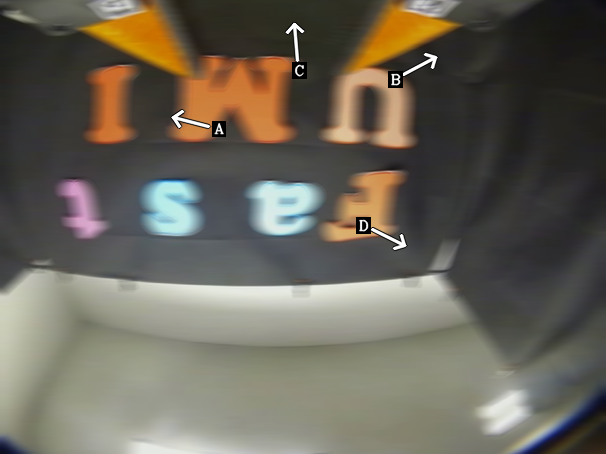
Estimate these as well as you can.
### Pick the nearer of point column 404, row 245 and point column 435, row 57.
point column 435, row 57

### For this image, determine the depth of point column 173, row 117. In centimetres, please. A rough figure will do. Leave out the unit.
61

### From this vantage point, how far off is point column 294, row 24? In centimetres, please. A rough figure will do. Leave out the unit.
54

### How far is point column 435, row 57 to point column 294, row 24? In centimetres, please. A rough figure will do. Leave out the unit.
48

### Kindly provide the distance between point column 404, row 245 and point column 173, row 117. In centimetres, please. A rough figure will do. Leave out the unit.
101

